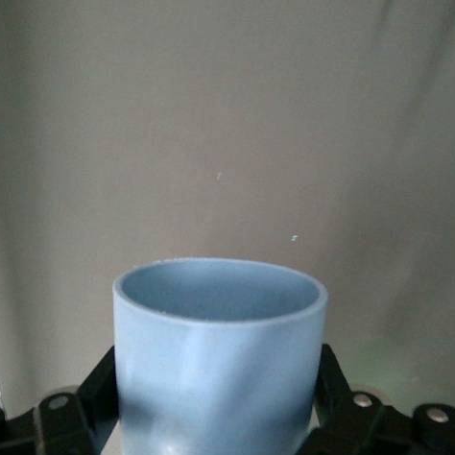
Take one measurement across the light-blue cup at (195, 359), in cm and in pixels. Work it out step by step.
Real span ~ 6.6 cm
Opposite edges: (115, 359), (319, 359)
Span in pixels = 319 - 115 = 204 px
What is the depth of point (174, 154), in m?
0.566
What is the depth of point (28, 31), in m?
0.500
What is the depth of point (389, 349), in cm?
71.9
